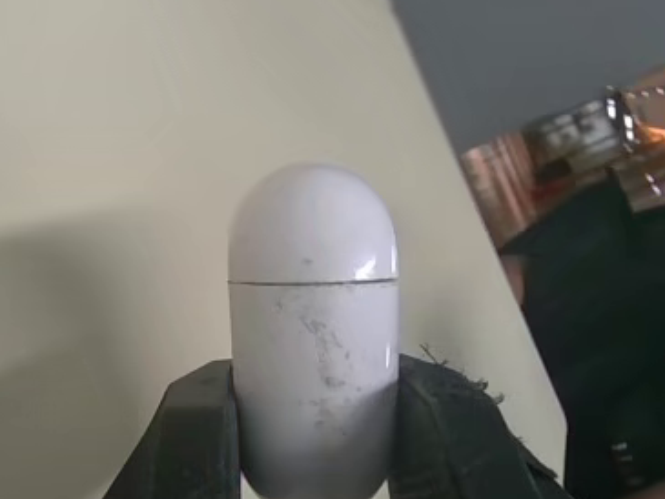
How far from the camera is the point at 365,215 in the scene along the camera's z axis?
0.272ft

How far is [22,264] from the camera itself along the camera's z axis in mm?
123

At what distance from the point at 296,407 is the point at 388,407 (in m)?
0.011

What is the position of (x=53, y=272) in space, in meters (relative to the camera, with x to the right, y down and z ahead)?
(-0.052, 0.004, 0.129)

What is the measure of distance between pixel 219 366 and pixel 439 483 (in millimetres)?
33

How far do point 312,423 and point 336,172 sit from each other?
0.097 ft

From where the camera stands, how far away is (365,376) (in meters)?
0.080

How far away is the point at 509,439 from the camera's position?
7.3cm

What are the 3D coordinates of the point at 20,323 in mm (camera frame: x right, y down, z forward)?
(-53, 12, 116)

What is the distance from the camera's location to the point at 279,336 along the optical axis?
7.9 cm

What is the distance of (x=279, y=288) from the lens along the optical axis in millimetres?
79

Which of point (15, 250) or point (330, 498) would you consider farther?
point (15, 250)

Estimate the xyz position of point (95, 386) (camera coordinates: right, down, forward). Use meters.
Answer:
(-0.043, 0.025, 0.126)

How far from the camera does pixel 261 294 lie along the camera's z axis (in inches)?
3.15

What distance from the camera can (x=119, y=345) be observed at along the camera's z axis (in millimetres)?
137

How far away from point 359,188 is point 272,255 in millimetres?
14

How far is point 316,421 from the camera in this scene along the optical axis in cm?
7.9
